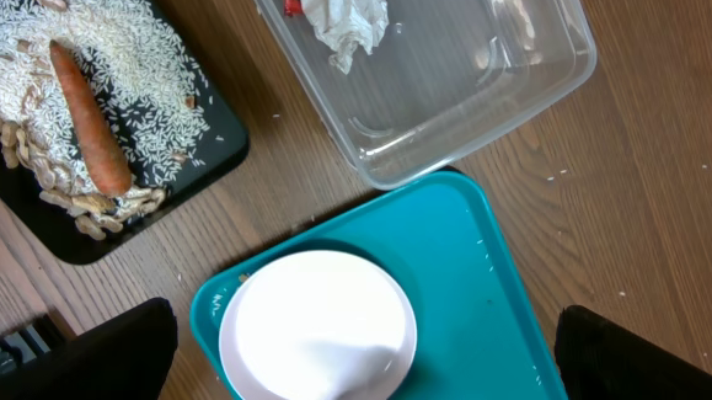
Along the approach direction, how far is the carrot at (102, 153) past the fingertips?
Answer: 21.8 centimetres.
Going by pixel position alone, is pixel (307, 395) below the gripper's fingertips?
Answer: Yes.
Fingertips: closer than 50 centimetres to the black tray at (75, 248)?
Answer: Yes.
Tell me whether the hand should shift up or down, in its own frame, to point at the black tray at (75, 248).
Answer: Down.
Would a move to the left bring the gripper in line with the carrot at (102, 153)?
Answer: Yes.
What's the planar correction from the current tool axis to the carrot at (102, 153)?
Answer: 20.9 centimetres to the left, then 4.6 centimetres down.
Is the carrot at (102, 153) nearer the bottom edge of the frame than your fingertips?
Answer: No.
